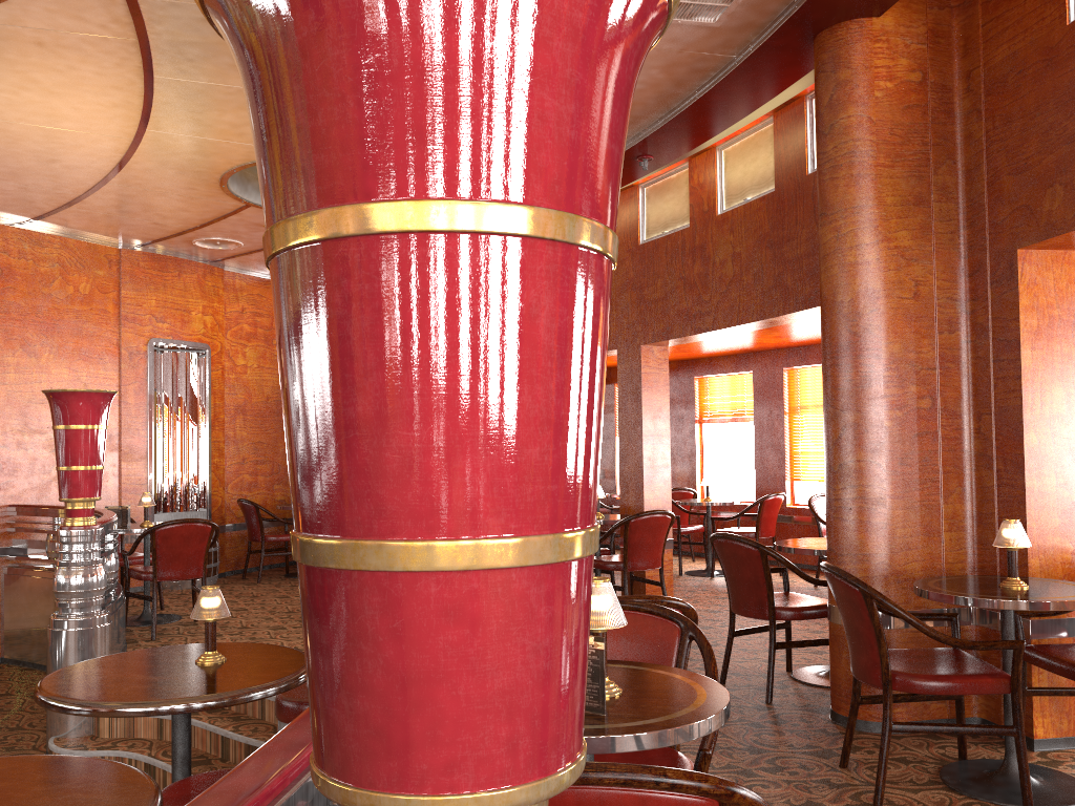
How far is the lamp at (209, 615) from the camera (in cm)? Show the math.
Edge pixels: (208, 584), (213, 667)
Actual size ≈ 27.8 cm
Apparent size = √((213 − 208)² + (667 − 584)²) = 83 px
Focal length ≈ 930 px
Depth = focal length × actual size / apparent size = 930 × 27.8 / 83 = 311.5 cm
